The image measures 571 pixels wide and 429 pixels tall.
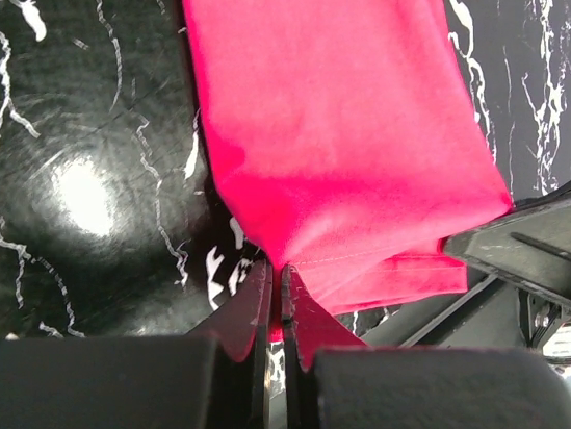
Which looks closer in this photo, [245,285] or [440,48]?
[245,285]

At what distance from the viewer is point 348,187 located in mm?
179

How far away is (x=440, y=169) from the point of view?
0.205 m

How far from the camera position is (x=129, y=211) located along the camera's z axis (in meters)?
0.154

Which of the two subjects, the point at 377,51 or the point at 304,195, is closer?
the point at 304,195

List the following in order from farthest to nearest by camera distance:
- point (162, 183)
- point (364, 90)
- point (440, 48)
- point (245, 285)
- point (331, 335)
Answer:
point (440, 48) > point (364, 90) > point (162, 183) > point (245, 285) > point (331, 335)

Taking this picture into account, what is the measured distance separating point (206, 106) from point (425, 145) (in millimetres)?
110

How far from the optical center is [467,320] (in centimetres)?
30.8

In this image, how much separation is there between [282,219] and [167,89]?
0.224 ft

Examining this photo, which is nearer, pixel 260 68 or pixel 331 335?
pixel 331 335

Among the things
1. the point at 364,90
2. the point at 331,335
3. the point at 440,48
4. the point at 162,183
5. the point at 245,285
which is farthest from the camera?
the point at 440,48

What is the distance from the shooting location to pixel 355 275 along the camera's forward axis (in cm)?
18.0

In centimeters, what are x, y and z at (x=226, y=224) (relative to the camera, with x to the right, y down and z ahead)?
(-2.6, 0.4, 17.9)

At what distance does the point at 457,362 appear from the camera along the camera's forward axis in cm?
3.2

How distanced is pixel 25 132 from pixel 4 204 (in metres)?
0.024

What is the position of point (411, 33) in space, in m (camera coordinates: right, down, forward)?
(0.062, -0.089, 0.202)

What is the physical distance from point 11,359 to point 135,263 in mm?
130

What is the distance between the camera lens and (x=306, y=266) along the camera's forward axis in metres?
0.160

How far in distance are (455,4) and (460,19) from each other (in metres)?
0.011

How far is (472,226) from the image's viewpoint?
0.212 metres

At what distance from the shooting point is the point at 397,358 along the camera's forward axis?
0.124ft

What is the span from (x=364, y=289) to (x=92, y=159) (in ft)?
0.432

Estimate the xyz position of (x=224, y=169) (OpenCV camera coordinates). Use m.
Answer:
(-0.025, -0.018, 0.166)
